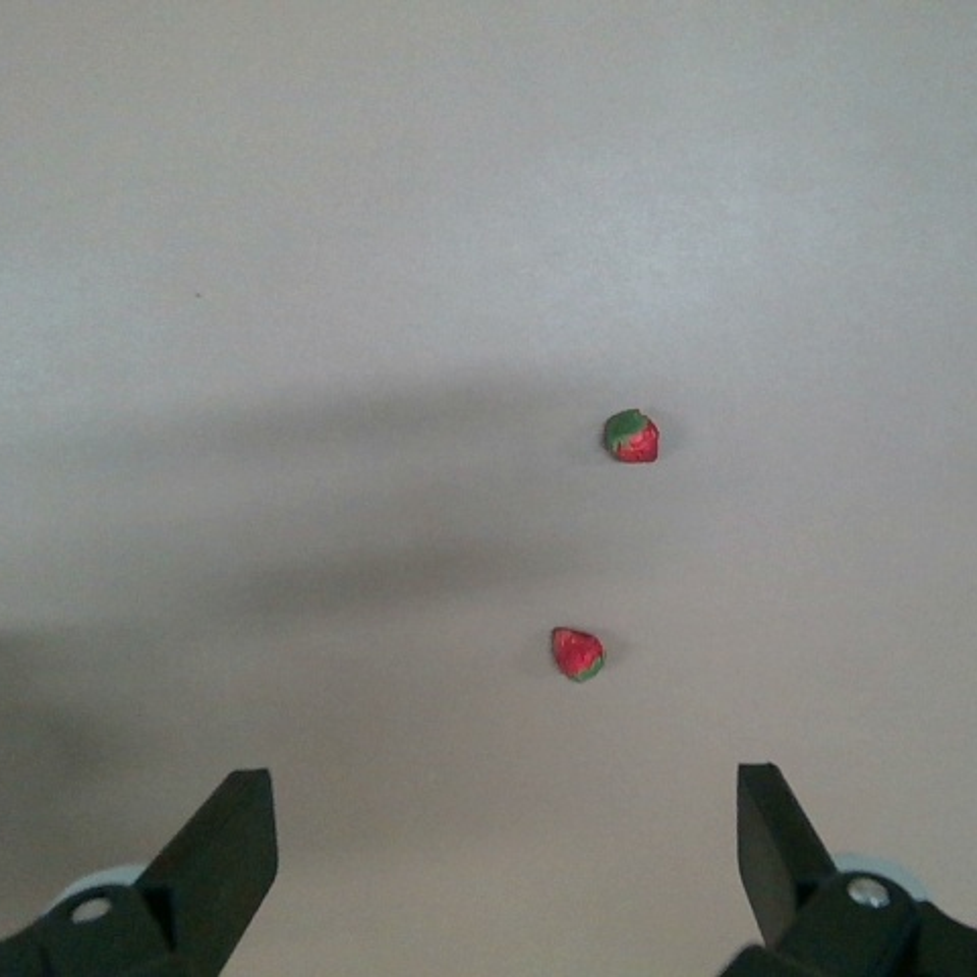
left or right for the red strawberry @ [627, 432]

Right.

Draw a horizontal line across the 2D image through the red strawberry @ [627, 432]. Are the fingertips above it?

No.

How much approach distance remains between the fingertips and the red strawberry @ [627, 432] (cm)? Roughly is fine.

33 centimetres.

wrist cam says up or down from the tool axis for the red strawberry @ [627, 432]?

Up.

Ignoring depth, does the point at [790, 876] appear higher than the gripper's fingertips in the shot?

No.

